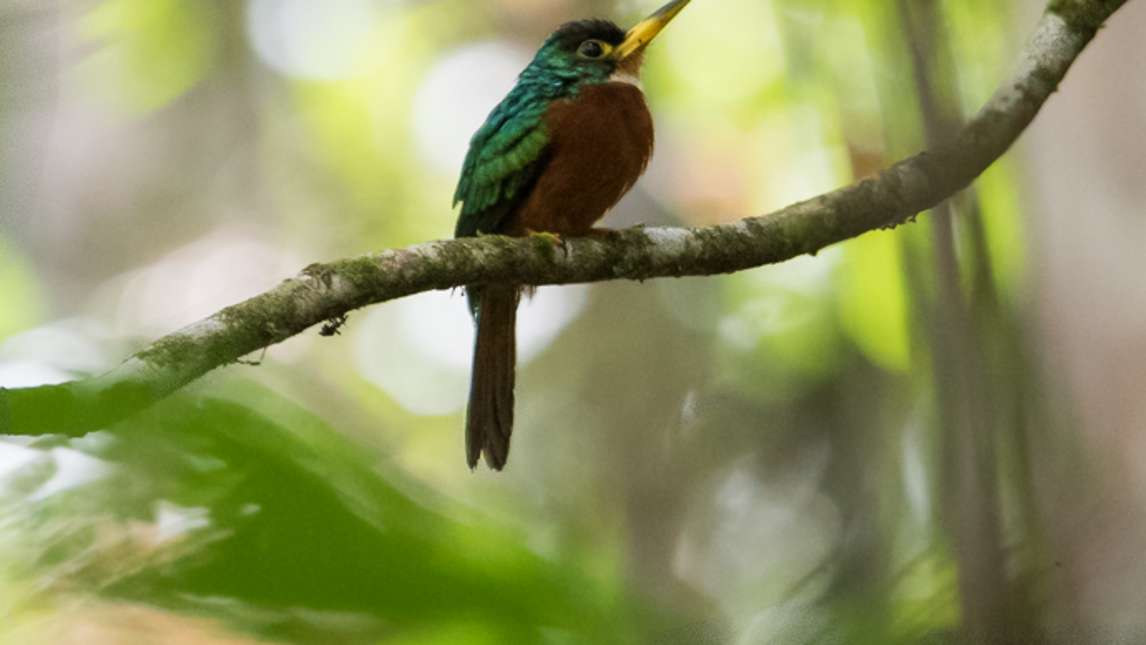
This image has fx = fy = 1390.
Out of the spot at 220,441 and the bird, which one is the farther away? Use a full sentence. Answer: In this photo, of the spot at 220,441 and the bird, the more distant one is the bird.
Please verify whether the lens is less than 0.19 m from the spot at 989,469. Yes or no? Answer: no
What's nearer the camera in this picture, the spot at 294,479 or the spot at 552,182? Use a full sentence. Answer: Of the spot at 294,479 and the spot at 552,182, the lower depth value goes to the spot at 294,479.
